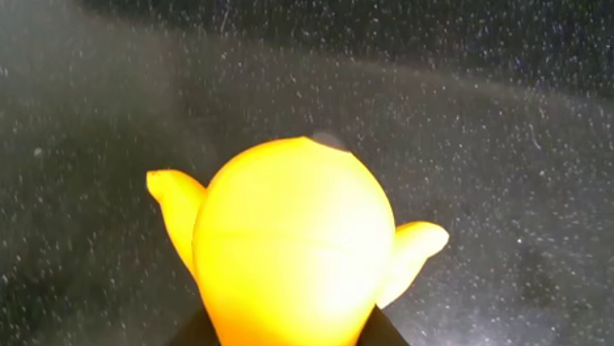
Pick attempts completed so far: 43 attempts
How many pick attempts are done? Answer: 43 attempts
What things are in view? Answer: Yellow rounded object, dark speckled surface
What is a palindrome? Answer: A palindrome is a word or phrase that reads the same forwards and backwards.
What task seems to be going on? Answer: Possibly handling a rounded object
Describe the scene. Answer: A bright, rounded yellow object with a small protrusion on each side is at the bottom of the view. Its middle is washed out by strong light. Behind it is a dark surface covered in pale specks, with a hazy shine in places.
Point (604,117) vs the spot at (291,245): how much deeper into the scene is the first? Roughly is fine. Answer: 6 inches
